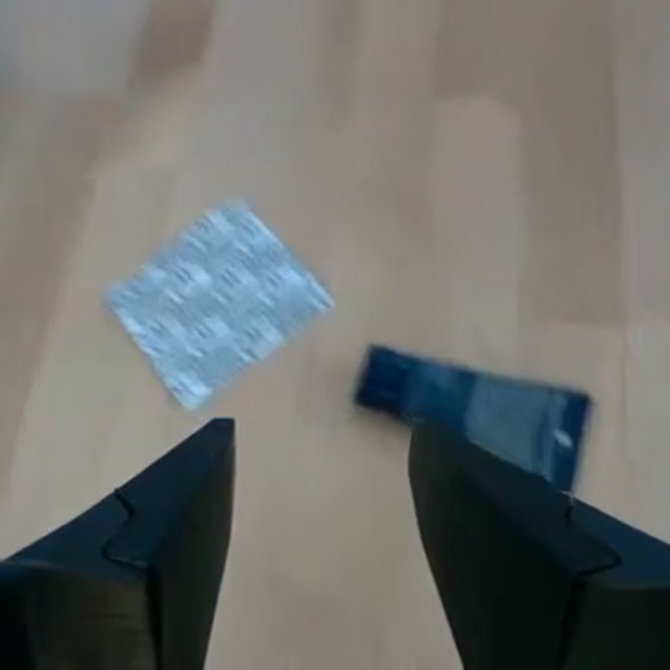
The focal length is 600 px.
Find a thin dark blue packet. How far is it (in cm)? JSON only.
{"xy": [518, 417], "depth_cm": 26.0}
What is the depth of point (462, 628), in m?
0.084
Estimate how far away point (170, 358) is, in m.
0.301
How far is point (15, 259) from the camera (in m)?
0.333
